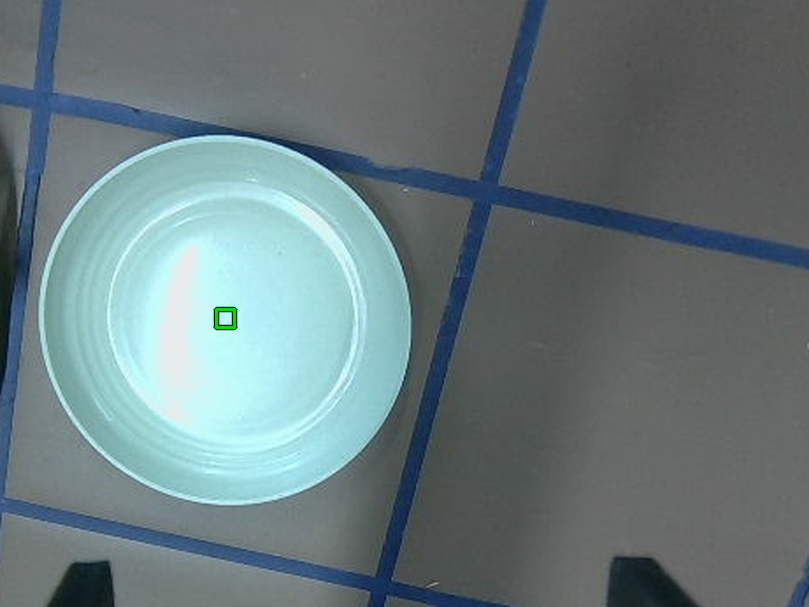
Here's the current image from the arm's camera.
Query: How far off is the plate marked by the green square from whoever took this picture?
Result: 44.8 cm
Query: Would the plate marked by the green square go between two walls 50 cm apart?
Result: yes
